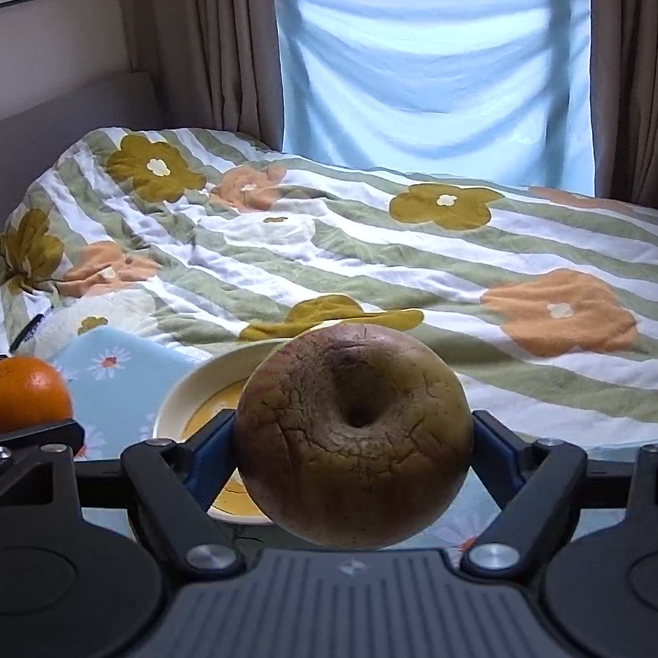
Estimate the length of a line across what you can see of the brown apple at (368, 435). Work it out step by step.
True size ≈ 6.0 cm
Opposite edges: (235, 435), (472, 435)
Size in the image = 472 - 235 = 237 px
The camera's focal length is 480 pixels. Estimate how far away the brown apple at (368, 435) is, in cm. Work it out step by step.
Distance = focal length × true size / size in the image = 480 × 6.0 / 237 = 12.2 cm
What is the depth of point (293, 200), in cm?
125.1
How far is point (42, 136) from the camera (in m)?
1.245
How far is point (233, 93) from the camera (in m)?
1.600
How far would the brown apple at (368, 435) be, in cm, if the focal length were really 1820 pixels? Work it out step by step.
Distance = focal length × true size / size in the image = 1820 × 6.0 / 237 = 46.1 cm
